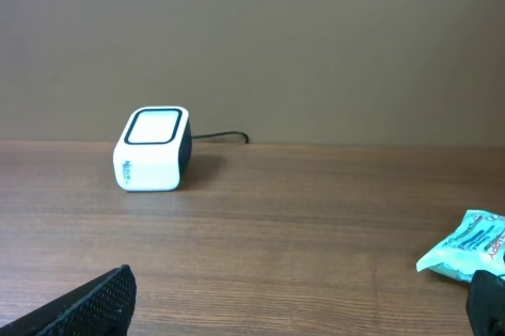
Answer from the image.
Operator: I need the approach-axis distance from the fingertips to the teal packet seen at x=490, y=235.
[A] 21.6cm
[B] 14.6cm
Robot: [A] 21.6cm
Operator: What's the lateral misalignment of the teal packet seen at x=490, y=235 relative to the jaws?
[A] left: 19.1cm
[B] right: 19.1cm
Robot: [B] right: 19.1cm
